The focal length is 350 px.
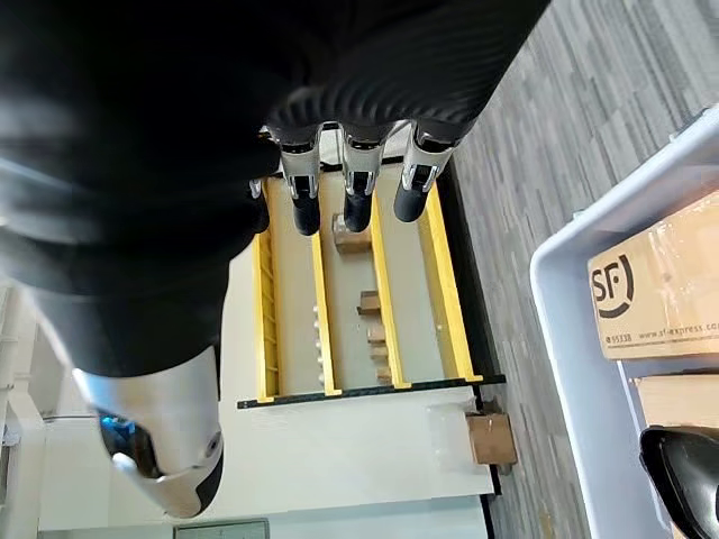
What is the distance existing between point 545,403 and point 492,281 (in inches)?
20.81

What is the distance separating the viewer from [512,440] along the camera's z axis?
1.532 meters

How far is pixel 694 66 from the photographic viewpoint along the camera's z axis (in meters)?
0.595

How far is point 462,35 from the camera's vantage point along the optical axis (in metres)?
0.065

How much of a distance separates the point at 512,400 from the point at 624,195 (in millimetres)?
1368

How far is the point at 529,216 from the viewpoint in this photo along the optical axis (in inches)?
45.77

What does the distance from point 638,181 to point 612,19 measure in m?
0.773

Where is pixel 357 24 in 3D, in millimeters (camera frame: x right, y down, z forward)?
(2, -43, 58)

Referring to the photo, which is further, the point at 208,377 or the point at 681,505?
the point at 681,505

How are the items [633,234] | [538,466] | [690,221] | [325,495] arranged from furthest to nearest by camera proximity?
[325,495] → [538,466] → [633,234] → [690,221]

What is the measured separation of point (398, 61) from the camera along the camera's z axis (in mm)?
68

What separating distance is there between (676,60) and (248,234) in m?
0.930

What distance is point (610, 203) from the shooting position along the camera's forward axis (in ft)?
1.035

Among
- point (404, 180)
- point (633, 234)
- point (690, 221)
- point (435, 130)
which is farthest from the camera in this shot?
point (633, 234)

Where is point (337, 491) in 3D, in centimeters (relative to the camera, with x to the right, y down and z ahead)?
(-2.7, 103.3, 181.1)

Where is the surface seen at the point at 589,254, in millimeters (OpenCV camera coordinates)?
(281, -39, 407)

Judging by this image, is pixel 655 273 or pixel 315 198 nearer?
pixel 315 198

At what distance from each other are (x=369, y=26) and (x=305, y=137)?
6.8 cm

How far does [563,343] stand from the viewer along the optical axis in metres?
0.432

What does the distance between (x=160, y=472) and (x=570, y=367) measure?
1.547 ft

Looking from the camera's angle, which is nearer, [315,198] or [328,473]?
[315,198]

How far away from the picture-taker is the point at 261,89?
0.053 metres

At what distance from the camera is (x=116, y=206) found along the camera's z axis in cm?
4.9
